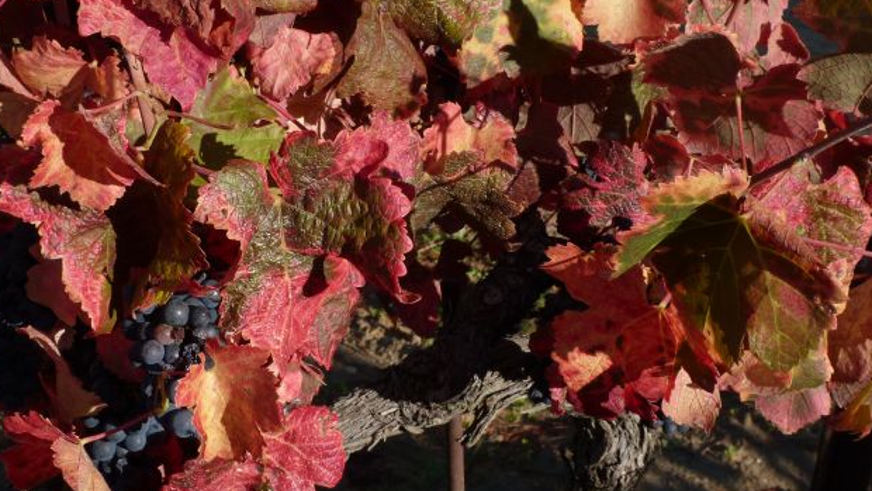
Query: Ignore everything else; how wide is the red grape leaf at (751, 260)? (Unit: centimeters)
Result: 12.0 centimeters
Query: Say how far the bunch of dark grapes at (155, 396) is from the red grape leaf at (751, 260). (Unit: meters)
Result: 0.364 meters
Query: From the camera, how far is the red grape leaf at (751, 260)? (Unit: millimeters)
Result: 963 millimeters
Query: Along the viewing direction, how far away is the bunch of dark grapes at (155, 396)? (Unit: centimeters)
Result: 106.5 centimeters
